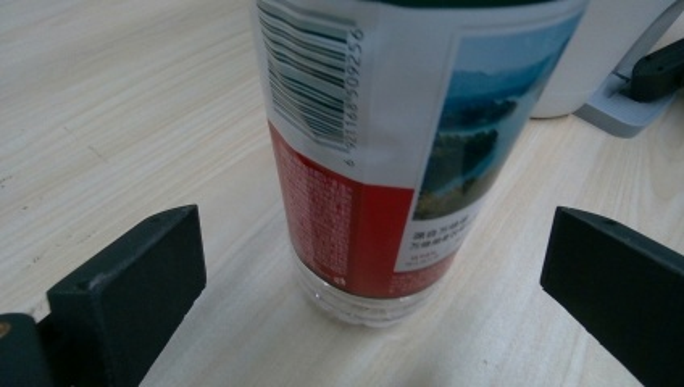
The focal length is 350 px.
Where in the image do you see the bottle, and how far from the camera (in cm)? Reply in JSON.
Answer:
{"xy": [379, 152], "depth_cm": 6.5}

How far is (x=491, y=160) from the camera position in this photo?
7.0cm

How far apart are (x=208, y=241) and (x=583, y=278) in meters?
0.144

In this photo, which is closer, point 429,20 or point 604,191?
point 429,20

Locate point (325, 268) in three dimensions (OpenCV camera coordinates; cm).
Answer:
(-0.5, 2.3, 10.7)

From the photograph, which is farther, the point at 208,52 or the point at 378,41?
the point at 208,52

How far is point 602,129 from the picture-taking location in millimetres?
219

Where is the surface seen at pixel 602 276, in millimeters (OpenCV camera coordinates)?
(53, 17, 70)

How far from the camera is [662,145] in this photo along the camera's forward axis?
0.695 ft

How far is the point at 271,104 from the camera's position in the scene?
0.247ft

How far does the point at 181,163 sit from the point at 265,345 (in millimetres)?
111

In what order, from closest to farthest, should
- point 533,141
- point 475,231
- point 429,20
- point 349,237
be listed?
point 429,20
point 349,237
point 475,231
point 533,141

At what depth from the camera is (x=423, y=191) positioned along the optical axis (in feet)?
0.234

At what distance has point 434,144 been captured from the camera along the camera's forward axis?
0.062 m

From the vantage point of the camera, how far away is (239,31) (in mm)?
281

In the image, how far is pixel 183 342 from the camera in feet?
0.444

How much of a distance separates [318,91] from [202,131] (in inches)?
6.64

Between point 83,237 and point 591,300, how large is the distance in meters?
0.195
